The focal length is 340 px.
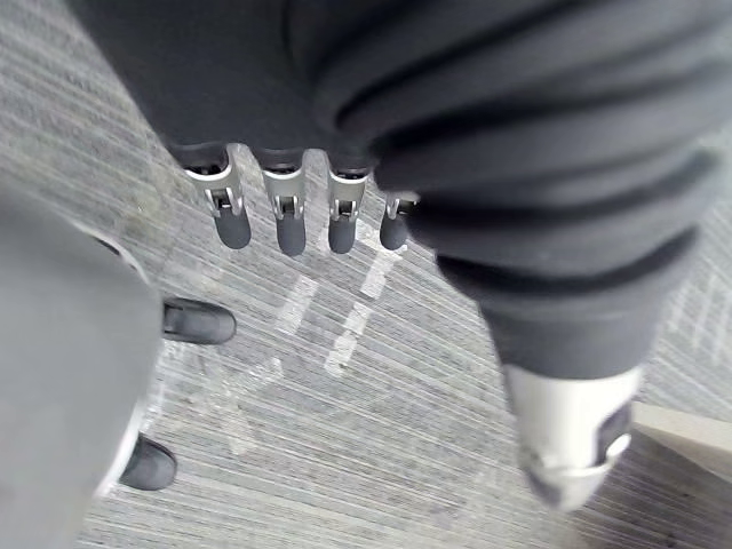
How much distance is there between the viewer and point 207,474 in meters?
0.58

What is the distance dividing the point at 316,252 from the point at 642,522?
45.80 inches

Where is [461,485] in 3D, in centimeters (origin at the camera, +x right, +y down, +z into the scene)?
(18.3, 43.8, 75.5)

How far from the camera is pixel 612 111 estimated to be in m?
0.07

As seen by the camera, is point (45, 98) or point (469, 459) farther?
point (469, 459)

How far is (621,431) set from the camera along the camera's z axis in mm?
104

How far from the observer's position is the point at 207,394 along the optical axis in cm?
58.2

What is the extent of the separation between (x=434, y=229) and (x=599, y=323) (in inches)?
1.83

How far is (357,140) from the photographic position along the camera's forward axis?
0.198ft

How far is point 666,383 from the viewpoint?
92.5 centimetres

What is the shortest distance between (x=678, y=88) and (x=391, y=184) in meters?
0.06

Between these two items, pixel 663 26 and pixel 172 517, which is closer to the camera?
pixel 663 26

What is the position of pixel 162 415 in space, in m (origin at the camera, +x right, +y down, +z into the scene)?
(-0.343, 0.210, 0.554)

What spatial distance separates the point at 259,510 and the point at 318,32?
0.74m

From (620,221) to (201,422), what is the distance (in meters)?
0.67

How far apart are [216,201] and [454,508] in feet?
2.75

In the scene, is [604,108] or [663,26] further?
[604,108]

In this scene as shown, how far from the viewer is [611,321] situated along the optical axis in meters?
0.08

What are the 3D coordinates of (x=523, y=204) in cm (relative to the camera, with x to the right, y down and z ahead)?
(2.7, -1.5, 6.3)

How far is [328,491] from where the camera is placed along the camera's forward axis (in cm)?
65.7

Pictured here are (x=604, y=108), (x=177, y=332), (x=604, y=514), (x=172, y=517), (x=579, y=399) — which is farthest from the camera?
(x=604, y=514)

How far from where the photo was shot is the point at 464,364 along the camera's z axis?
750 mm

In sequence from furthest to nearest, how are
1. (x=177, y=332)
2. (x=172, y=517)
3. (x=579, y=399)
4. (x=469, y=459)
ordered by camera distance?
(x=469, y=459) → (x=172, y=517) → (x=177, y=332) → (x=579, y=399)
